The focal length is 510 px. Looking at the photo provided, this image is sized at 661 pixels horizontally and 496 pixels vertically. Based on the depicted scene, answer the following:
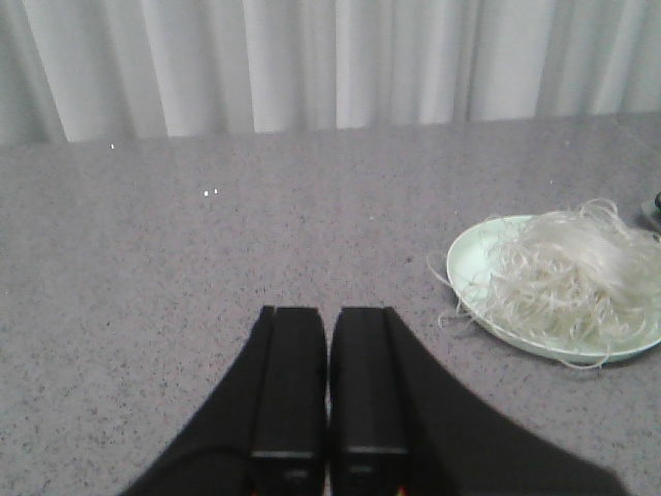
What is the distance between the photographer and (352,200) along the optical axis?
59.2cm

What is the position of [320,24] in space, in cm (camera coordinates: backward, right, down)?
(-70.8, -1.5, -27.9)

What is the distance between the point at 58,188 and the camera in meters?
0.649

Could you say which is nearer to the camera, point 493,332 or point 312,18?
point 493,332

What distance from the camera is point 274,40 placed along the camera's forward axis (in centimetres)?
71.2

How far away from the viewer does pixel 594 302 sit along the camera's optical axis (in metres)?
0.371

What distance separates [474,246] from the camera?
19.25 inches

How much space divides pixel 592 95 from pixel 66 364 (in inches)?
30.58

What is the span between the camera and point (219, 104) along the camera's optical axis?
77.6 centimetres

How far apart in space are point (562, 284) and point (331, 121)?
0.485m

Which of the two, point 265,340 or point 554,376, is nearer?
point 265,340

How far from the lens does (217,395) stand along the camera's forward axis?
3.18 inches

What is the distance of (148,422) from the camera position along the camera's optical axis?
14.05 inches

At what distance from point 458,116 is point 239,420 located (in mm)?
772

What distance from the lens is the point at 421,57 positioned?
0.735 metres

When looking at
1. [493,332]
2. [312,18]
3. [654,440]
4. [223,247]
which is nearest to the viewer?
[654,440]

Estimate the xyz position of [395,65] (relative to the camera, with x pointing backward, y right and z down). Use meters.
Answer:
(-0.749, 0.094, -0.235)

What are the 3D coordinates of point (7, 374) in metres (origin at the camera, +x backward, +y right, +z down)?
(-0.398, -0.252, 0.116)

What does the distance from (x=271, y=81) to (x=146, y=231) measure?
0.306 m

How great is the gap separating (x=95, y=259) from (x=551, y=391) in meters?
0.433

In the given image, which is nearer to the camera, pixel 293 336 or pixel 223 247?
pixel 293 336

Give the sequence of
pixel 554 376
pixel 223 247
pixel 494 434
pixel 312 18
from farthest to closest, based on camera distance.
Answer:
pixel 312 18 > pixel 223 247 > pixel 554 376 > pixel 494 434

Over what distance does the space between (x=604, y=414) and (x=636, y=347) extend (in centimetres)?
5.9
